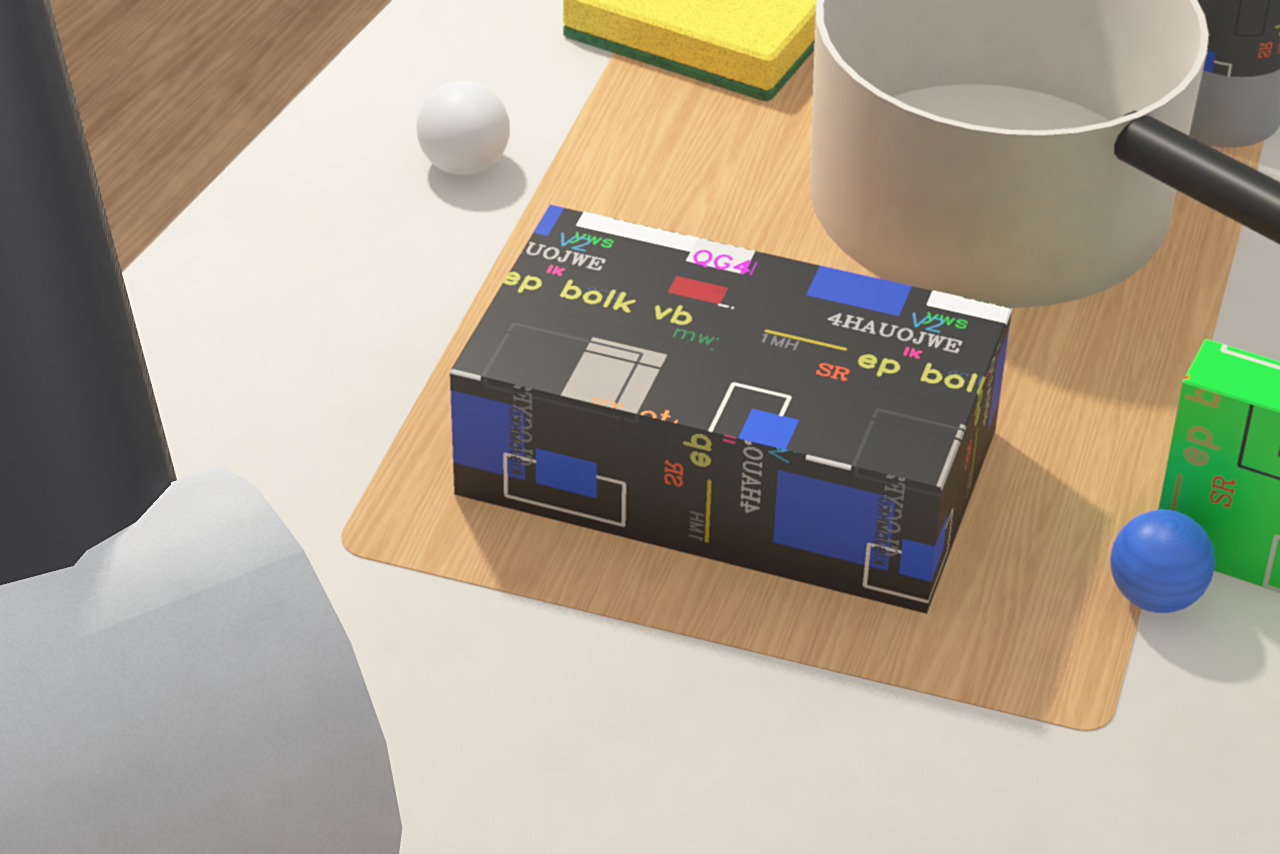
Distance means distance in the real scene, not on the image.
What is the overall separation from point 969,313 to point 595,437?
160 mm

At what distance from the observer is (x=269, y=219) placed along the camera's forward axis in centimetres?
128.9

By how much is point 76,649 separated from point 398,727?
52.4 cm

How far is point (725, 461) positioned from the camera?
3.587 ft

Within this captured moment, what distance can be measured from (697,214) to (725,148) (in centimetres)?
5.2

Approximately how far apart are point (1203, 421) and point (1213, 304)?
0.588ft

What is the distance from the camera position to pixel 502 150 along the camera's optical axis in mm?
1302

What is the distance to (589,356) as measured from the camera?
1118 millimetres

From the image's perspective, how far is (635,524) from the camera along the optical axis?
1.132 m

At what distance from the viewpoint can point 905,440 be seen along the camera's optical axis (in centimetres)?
108.5

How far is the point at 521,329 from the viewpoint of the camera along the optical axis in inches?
44.46

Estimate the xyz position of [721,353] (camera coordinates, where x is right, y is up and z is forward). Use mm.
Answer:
(32, 29, 1121)

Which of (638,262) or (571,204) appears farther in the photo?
(571,204)

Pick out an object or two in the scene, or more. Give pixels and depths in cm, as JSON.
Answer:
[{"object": "ball", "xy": [1162, 561], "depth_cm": 108.7}, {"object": "pot", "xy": [1015, 184], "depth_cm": 120.3}]

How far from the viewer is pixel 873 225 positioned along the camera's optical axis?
124.9cm

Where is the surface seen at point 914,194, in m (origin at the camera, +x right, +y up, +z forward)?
(0.117, 0.099, 1.222)

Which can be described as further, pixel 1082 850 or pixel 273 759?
pixel 1082 850

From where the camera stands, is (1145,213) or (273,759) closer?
(273,759)
